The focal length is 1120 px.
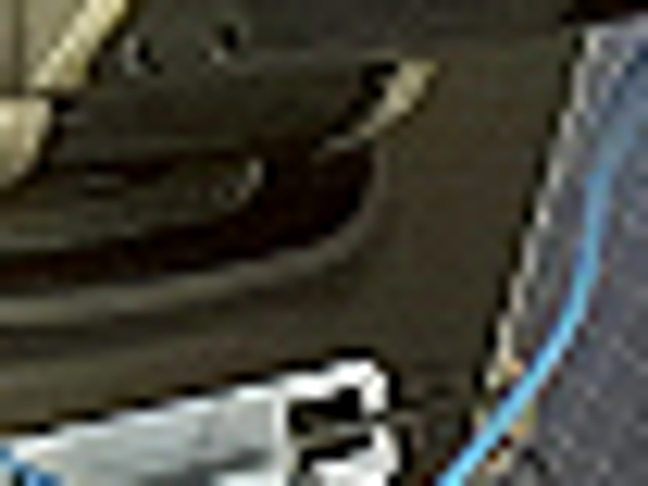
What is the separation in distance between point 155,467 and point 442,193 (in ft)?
0.596

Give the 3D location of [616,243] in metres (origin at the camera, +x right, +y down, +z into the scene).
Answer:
(0.265, -0.002, 1.123)

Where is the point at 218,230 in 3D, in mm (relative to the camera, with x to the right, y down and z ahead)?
(-45, -5, 470)

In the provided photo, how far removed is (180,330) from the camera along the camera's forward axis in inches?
17.39

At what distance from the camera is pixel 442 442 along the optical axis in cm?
52.3

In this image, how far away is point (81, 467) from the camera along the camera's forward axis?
0.414 m

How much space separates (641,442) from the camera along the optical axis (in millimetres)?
1174

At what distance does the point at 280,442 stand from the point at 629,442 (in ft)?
2.513

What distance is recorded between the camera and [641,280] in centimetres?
115.9

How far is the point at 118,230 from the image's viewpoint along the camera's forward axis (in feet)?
1.512

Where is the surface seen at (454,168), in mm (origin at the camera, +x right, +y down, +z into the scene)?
(56, -34, 525)

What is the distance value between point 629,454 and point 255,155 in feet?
2.762

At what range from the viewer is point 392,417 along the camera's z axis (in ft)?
1.631

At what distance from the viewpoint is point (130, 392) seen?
429 millimetres

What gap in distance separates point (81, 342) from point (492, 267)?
210 mm

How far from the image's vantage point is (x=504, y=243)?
54.5 cm
